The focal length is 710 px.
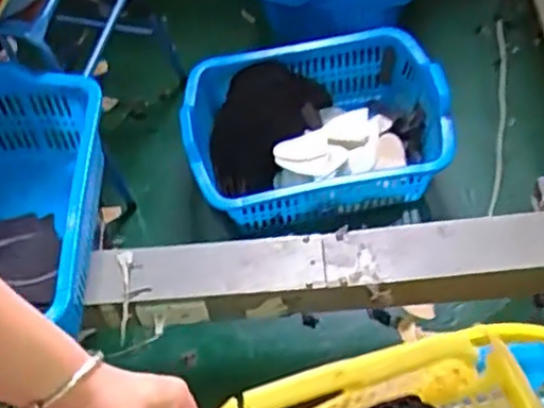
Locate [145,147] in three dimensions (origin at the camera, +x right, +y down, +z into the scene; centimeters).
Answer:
(-29.6, -13.3, 166.4)

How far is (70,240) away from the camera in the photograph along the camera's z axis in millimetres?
1123

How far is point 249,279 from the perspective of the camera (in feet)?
3.825

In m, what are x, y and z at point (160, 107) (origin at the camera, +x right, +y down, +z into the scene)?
(-0.266, -0.230, 1.704)

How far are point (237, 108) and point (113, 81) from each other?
0.388m

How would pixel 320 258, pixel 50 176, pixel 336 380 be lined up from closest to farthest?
pixel 336 380, pixel 320 258, pixel 50 176

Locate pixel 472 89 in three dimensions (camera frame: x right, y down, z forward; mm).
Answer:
(502, -286, 1773)

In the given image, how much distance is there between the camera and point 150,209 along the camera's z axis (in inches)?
62.60

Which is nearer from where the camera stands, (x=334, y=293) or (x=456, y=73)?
(x=334, y=293)

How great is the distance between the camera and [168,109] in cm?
170.3

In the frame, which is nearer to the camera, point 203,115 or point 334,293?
point 334,293

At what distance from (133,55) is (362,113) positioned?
1.920 feet

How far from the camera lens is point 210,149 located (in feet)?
4.858

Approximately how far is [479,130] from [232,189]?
26.97 inches

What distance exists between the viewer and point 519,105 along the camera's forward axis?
1692 millimetres

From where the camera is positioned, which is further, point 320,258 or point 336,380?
point 320,258

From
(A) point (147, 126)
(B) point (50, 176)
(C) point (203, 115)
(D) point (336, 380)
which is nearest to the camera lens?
(D) point (336, 380)

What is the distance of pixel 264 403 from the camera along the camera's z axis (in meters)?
0.510

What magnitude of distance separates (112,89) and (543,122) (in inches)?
40.29

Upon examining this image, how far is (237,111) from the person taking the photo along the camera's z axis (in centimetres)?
150.6

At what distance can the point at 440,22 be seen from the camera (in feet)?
6.174

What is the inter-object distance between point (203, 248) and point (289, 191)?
0.774 ft

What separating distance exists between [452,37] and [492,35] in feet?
0.321
